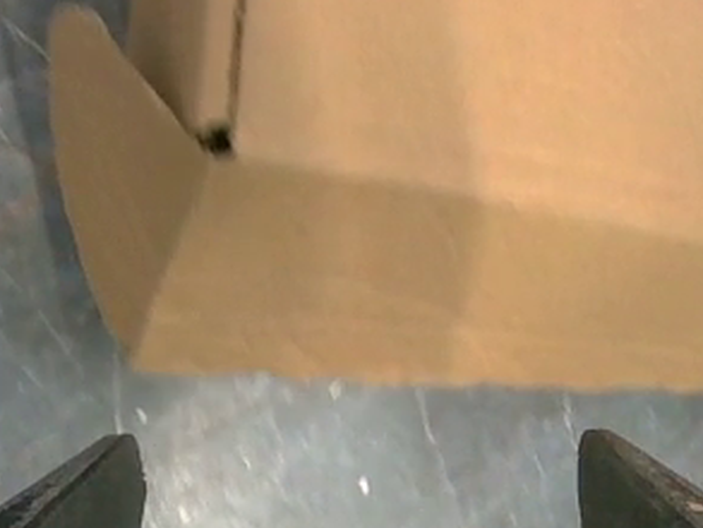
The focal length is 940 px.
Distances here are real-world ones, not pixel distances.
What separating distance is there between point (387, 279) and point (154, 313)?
46mm

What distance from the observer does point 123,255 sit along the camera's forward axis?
7.01 inches

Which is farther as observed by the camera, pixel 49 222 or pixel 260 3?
pixel 49 222

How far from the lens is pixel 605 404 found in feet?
0.92

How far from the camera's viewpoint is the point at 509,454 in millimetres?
264

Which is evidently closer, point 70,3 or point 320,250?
point 320,250

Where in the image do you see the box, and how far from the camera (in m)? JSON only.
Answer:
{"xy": [615, 75], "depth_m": 0.195}

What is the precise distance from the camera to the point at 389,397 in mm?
247

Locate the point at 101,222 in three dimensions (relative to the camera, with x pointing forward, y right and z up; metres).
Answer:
(0.182, -0.048, 0.008)

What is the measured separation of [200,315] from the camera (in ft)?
0.59

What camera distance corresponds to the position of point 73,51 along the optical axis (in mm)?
181

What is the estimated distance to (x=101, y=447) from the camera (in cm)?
13.8

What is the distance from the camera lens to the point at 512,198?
7.18 inches

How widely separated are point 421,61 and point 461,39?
1.0 centimetres

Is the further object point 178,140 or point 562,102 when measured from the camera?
point 562,102

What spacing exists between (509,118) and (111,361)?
0.339 ft

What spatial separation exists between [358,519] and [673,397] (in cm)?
11.6

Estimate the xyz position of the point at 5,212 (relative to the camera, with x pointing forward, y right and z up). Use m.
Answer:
(0.203, -0.074, 0.011)
